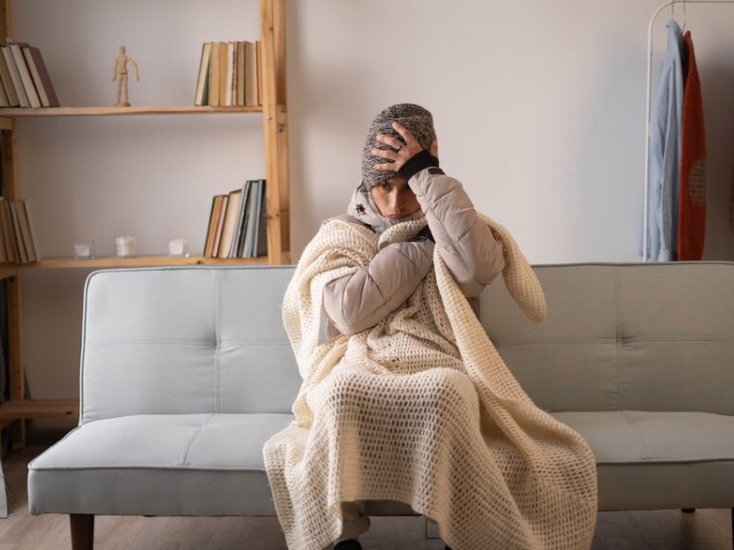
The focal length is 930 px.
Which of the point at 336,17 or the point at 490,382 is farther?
the point at 336,17

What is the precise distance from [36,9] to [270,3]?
0.93 meters

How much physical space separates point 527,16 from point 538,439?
184 centimetres

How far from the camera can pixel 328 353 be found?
88.2 inches

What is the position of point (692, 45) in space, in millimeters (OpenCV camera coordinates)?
(1112, -785, 3135)

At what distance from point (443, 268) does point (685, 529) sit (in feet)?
3.61

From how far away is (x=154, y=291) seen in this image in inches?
101

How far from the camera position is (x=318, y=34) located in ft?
11.2

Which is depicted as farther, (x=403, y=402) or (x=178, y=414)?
(x=178, y=414)

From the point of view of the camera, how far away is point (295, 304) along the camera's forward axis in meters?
2.34

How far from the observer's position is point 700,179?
3149 millimetres

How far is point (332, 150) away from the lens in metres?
3.44

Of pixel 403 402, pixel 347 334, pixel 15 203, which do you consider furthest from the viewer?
pixel 15 203

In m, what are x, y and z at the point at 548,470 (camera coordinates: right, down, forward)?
(0.39, 0.42, 1.98)

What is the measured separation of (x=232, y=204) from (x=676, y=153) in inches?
60.9

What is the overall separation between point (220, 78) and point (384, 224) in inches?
44.8

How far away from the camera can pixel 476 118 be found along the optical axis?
3.41 m

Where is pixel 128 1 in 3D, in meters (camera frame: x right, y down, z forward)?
(-0.87, -1.00, 3.41)

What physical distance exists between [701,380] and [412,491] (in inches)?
37.2

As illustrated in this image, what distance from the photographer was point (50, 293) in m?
3.56

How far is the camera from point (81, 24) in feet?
11.2

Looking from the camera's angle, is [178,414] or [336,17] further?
[336,17]

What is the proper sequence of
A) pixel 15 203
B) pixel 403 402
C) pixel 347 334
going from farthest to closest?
pixel 15 203 > pixel 347 334 > pixel 403 402
